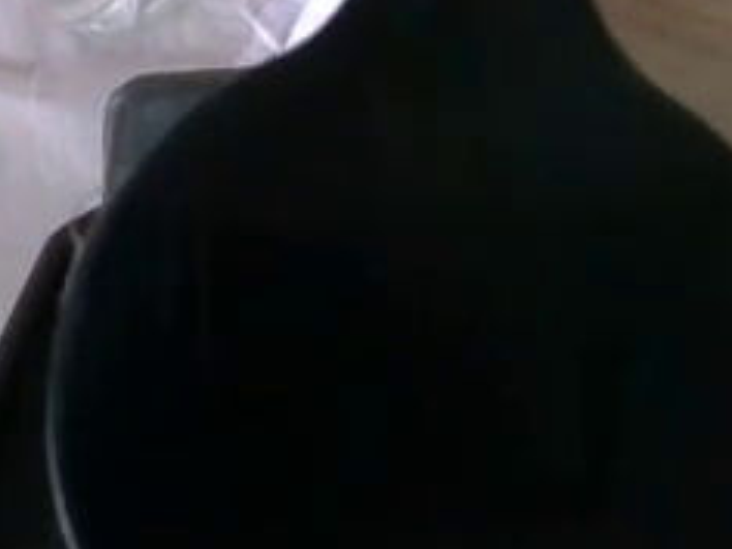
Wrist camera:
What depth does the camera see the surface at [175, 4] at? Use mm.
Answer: 290
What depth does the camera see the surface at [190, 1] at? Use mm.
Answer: 289
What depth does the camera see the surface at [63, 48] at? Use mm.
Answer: 299
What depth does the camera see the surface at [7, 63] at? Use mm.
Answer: 301
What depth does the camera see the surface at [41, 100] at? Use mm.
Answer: 298
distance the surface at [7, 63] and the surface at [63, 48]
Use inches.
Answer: 0.8
